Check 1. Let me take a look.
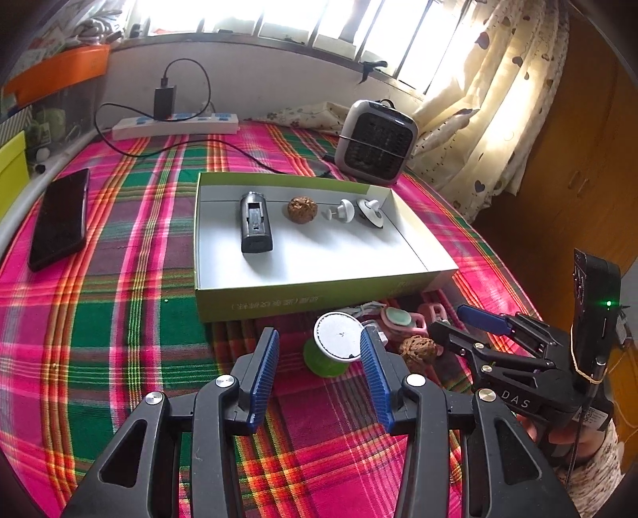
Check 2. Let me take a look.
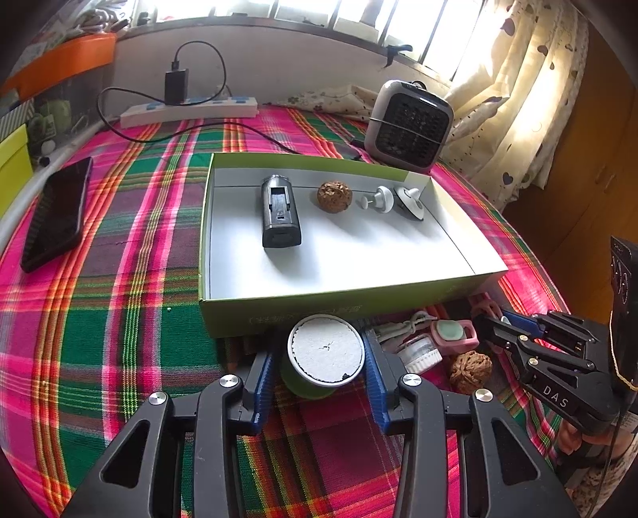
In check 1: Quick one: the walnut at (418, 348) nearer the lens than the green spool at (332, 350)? Nope
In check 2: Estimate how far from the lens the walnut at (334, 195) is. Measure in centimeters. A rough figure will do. 20 centimeters
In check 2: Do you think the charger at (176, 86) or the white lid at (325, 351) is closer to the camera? The white lid
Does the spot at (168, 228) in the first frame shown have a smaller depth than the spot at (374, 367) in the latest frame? Nope
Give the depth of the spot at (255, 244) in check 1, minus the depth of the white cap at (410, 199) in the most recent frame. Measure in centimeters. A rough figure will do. -4 centimeters
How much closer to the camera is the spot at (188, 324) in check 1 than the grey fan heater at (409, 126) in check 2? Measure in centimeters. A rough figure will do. 14 centimeters
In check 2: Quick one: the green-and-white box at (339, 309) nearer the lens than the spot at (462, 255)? Yep
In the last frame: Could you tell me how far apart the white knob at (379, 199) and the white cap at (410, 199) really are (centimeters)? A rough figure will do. 4 centimeters
